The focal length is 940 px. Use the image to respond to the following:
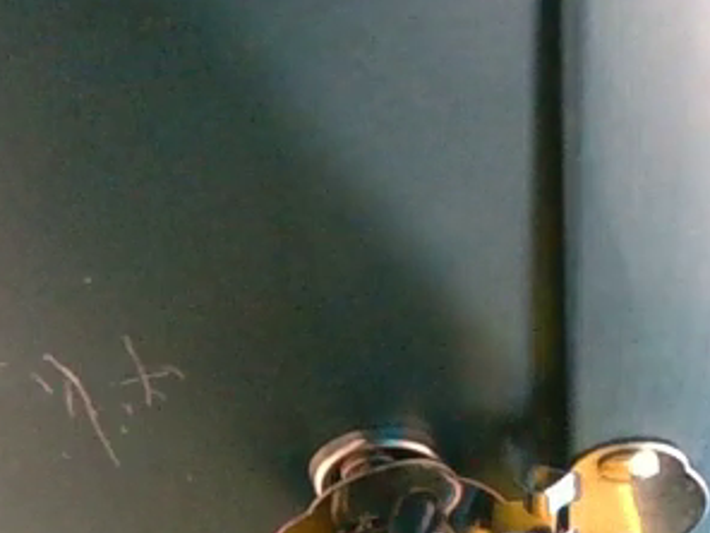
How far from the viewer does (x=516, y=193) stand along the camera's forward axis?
0.06 meters

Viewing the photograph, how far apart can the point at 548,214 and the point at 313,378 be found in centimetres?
2.5

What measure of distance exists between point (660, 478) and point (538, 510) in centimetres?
1.1

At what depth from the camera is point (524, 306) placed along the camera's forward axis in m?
0.07

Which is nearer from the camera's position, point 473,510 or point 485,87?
point 485,87

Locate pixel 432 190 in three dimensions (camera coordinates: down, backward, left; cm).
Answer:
(-0.5, -6.3, -0.5)

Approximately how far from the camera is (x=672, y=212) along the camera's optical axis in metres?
0.06

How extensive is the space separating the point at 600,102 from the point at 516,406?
0.100 ft

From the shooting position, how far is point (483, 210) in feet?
0.21

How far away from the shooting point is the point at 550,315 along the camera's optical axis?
71 mm

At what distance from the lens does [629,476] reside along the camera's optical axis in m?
0.08

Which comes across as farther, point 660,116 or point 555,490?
point 555,490

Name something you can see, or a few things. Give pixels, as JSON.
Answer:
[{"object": "dark box", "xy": [118, 70]}]

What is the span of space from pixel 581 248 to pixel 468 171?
1.0 centimetres

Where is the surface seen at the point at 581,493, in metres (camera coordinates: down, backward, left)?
(0.020, -0.083, -0.020)

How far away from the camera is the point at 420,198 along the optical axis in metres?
0.06

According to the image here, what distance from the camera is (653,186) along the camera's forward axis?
0.198 ft
